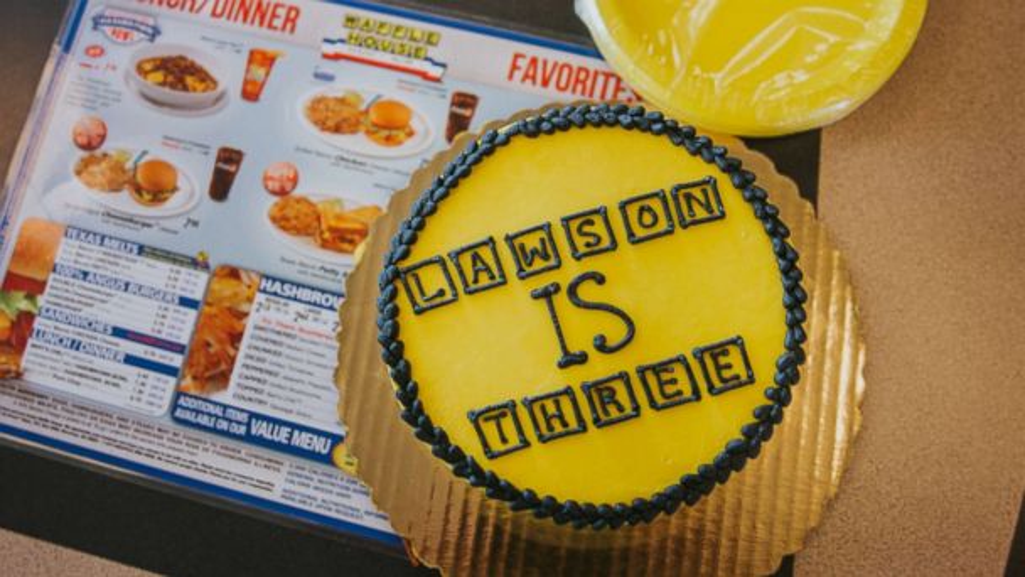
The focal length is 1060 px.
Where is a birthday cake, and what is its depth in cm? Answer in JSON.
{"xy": [594, 314], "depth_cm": 53.0}
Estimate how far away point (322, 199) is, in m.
0.66
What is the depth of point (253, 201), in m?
0.66
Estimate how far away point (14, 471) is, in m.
0.66
